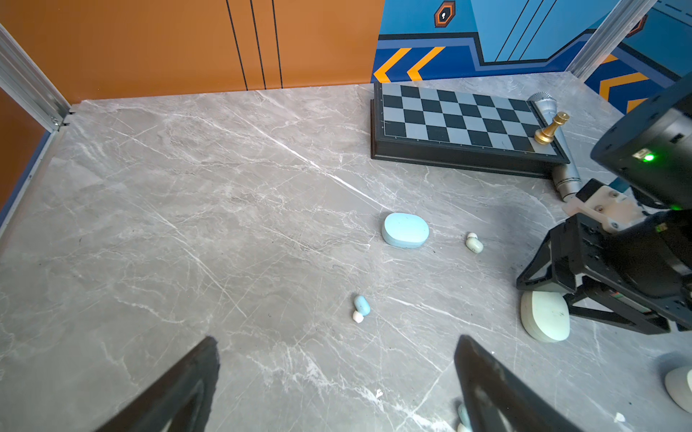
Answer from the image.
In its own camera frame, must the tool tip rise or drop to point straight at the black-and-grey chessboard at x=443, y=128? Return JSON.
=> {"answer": "up"}
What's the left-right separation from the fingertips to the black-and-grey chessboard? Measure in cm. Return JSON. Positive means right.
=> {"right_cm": 18.5}
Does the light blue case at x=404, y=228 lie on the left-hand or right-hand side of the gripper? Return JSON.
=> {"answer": "right"}
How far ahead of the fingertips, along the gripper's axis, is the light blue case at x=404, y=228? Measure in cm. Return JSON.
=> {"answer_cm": 21.0}
